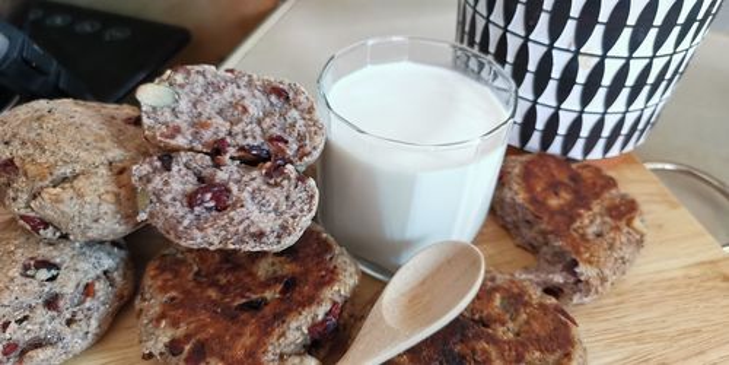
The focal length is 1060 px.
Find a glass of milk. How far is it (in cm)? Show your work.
Location: (408, 145)
Edge pixels: (373, 273), (438, 43)
Size in pixels = √((438 - 373)² + (273 - 43)²) = 239 px
Real size ≈ 9.0 cm
Distance = focal length × real size / size in pixels = 1060 × 9.0 / 239 = 39.9 cm
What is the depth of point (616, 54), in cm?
41.4
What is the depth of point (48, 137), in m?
0.369
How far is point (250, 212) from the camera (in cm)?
35.4
